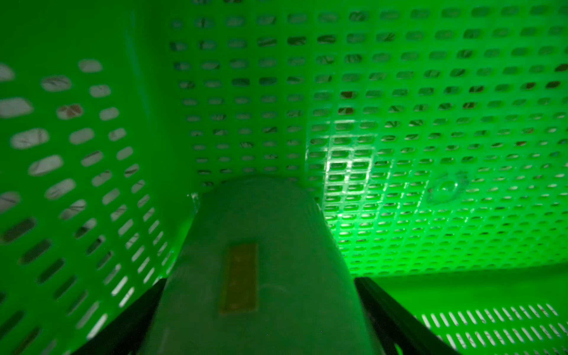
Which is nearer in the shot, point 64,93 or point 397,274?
point 64,93

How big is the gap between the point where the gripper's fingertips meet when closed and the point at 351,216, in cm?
6.8

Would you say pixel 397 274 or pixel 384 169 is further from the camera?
pixel 397 274

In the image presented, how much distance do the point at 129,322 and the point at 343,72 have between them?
12.2 cm

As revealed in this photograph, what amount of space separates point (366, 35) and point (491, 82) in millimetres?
64

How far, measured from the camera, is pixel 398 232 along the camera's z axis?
136 millimetres

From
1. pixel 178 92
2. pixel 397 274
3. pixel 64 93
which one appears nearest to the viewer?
pixel 64 93

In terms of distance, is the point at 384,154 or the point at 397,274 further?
the point at 397,274

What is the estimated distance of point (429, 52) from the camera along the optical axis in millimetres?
86

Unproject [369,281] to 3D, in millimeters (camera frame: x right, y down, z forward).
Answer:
(48, 48, 95)

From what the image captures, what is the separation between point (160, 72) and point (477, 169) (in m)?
0.174

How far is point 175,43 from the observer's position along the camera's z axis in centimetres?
8.4

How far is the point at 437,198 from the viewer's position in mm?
122

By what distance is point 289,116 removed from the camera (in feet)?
0.324

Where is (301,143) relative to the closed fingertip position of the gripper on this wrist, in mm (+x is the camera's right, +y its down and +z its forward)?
(16, -67, 10)

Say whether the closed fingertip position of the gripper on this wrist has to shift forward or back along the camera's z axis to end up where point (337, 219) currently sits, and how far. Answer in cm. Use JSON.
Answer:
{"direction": "forward", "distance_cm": 3.5}

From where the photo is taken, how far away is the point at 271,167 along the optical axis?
113 millimetres

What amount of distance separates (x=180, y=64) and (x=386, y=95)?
96 mm

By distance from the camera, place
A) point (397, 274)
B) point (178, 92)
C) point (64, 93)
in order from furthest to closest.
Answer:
point (397, 274), point (178, 92), point (64, 93)

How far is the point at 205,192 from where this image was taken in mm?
120

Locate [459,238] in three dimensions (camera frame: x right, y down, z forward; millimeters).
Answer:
(133, 42, 139)

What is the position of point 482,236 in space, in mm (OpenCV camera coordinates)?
(148, 40, 138)

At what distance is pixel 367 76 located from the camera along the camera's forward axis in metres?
0.090

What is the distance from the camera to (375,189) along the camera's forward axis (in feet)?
0.393

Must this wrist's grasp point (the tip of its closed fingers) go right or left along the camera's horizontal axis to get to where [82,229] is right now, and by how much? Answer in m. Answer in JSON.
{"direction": "left", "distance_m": 0.071}

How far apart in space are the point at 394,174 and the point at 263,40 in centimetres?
9.7

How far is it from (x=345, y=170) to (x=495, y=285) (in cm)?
16.3
